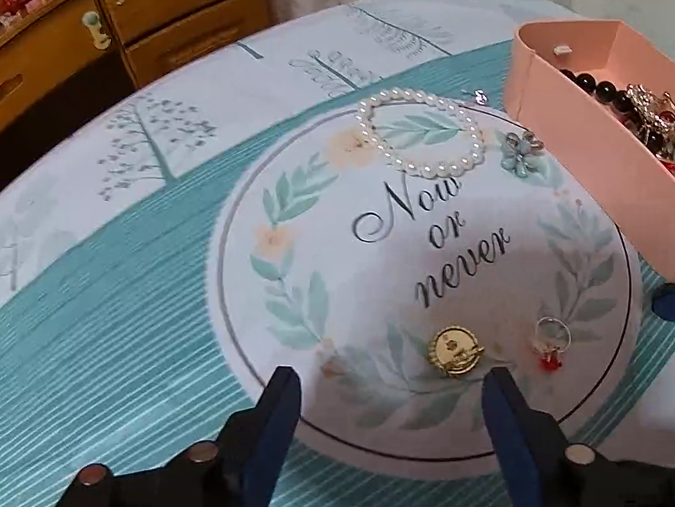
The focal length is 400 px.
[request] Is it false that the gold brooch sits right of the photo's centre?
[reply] No.
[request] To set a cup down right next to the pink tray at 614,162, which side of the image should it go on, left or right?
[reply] Right.
